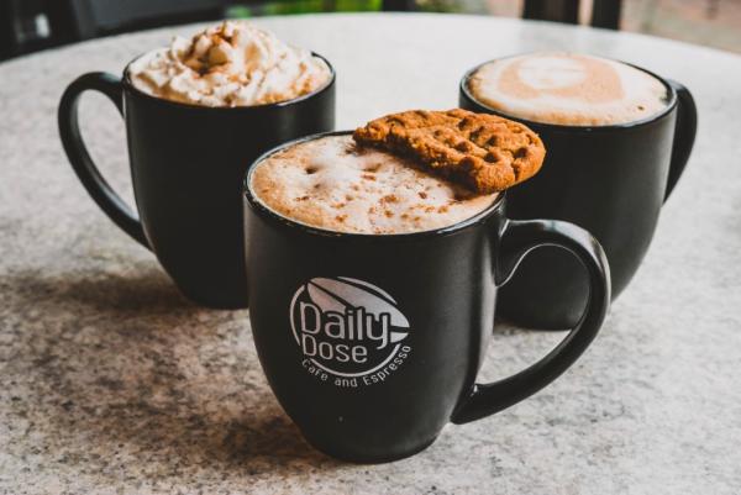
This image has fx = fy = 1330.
the foamy coffee drink near column 358, row 189 max extent: 9 centimeters
the mug with whipped cream near column 201, row 145 grip opening: 9 centimeters
the mug with latte art foam near column 586, row 164 width, estimated: 10 centimeters
the whipped cream swirl near column 230, row 68 long side: 9 centimeters
